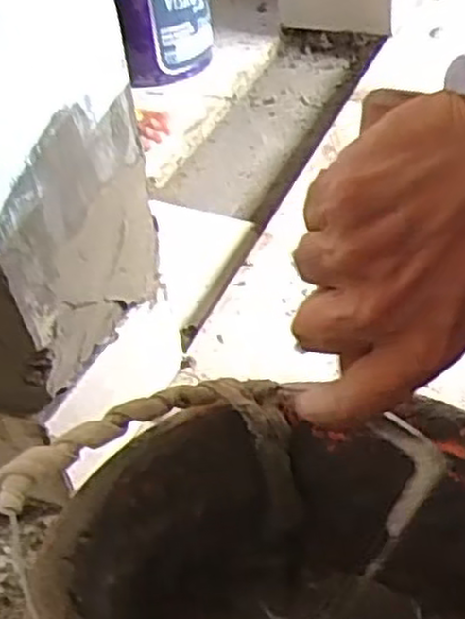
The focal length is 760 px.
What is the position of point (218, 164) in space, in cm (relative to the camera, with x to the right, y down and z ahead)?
(-1.2, -17.0, 94.2)

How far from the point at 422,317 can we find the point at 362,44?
3.125 feet

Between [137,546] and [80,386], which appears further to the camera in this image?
[80,386]

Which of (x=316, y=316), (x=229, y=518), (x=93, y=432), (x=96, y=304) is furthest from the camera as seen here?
(x=96, y=304)

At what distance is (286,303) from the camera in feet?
2.320

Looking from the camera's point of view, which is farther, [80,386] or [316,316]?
[80,386]

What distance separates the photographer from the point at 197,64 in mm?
1061

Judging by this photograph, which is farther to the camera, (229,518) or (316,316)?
(229,518)

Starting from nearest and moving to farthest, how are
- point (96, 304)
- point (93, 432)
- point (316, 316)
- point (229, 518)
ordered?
1. point (316, 316)
2. point (93, 432)
3. point (229, 518)
4. point (96, 304)

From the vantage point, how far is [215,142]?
98.7 centimetres

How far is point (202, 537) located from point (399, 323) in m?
0.193

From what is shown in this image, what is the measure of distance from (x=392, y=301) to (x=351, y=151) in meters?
0.054

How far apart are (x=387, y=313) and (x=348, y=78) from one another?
0.892m

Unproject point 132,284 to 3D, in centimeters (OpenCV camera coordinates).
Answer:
(-6.8, -1.5, 55.3)

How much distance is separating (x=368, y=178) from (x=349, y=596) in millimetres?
275

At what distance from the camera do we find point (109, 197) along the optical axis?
0.507m

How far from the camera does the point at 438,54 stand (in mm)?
1097

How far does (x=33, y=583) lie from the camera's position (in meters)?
0.303

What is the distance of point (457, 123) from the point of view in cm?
24.7

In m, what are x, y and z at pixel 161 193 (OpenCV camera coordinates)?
(-0.077, -0.128, 0.894)

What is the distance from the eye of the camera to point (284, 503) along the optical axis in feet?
1.285

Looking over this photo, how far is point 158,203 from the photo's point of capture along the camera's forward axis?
2.802ft

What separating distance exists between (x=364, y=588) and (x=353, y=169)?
0.275 meters
